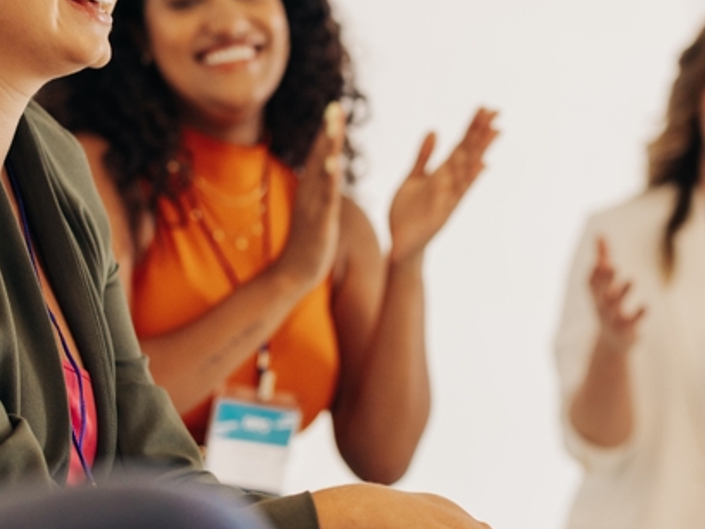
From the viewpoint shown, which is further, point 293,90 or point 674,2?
point 674,2

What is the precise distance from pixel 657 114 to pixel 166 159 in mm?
2507

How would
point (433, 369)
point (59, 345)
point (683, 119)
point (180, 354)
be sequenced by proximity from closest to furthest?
point (59, 345) → point (180, 354) → point (683, 119) → point (433, 369)

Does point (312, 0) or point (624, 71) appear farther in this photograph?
point (624, 71)

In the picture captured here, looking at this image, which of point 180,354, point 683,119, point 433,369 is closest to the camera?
point 180,354

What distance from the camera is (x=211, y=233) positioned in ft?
8.68

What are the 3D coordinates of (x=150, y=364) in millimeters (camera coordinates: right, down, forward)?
(-308, 152, 2476)

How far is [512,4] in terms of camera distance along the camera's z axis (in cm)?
438

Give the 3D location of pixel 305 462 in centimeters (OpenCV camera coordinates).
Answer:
(-11, 48, 391)

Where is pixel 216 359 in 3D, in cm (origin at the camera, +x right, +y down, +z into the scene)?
(-21, 14, 247)

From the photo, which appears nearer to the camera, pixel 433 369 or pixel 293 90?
pixel 293 90

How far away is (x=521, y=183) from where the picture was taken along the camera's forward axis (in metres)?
4.47

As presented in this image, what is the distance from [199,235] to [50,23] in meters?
1.00

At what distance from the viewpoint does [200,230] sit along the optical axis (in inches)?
104

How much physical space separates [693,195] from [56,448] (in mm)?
2039

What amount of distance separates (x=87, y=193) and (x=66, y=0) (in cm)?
24

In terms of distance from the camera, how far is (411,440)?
272cm

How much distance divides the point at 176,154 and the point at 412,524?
1.30 metres

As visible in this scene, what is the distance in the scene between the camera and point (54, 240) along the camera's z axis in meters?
1.67

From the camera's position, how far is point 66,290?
1669 mm

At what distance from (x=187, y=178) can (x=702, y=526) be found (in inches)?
45.3

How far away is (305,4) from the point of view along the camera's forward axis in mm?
2821

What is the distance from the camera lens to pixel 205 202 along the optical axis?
105 inches
